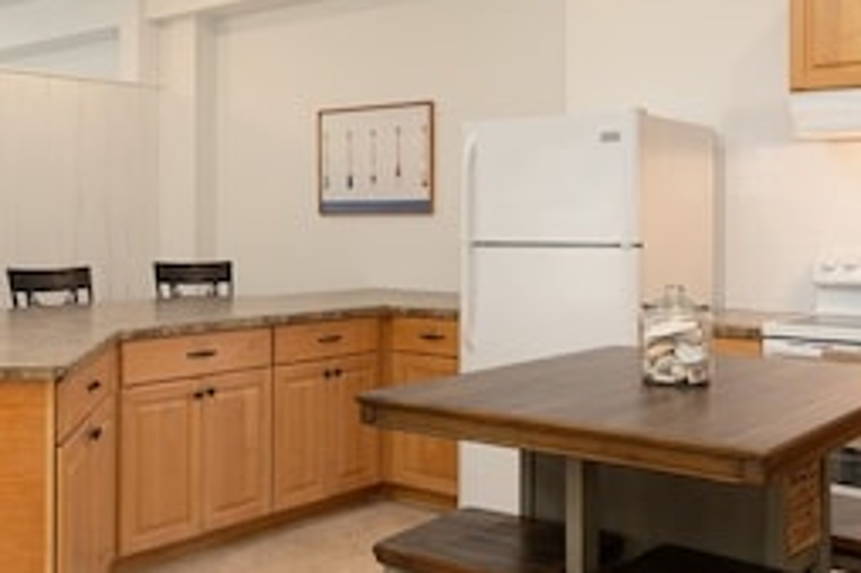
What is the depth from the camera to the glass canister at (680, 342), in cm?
216.2
